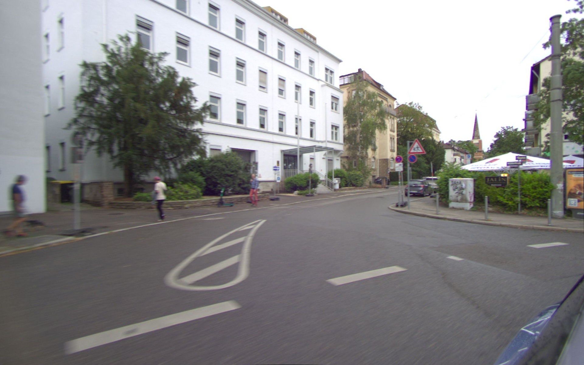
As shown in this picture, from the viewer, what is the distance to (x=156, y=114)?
16854 millimetres

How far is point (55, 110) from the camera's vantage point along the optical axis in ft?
72.2

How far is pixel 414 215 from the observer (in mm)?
13146

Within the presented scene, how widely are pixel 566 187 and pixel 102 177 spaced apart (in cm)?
2522

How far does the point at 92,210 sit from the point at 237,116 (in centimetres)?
1606

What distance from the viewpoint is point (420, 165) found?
5741cm

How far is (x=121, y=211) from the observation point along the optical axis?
14.9 meters

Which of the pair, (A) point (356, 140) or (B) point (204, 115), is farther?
(A) point (356, 140)

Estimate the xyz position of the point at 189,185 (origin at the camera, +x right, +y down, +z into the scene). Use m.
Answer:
(-6.39, 0.43, 19.58)

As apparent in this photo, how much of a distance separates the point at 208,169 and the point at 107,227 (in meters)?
11.1

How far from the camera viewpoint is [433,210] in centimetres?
1425

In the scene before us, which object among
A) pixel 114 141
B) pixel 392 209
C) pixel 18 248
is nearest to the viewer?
pixel 18 248

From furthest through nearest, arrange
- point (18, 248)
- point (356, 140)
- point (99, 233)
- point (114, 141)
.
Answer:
1. point (356, 140)
2. point (114, 141)
3. point (99, 233)
4. point (18, 248)

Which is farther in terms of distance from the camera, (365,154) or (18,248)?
(365,154)

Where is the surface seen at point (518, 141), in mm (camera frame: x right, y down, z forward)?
(60573, -9502, 79396)

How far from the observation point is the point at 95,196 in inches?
675

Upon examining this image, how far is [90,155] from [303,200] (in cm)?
1430

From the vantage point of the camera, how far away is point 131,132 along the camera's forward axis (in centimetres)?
1691

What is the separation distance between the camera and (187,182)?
1976 cm

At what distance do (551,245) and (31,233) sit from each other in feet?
46.0

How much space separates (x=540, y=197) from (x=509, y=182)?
141cm

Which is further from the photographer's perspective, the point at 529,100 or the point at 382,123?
the point at 382,123

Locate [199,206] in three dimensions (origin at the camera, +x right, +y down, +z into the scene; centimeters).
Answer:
(-496, 150, 1700)
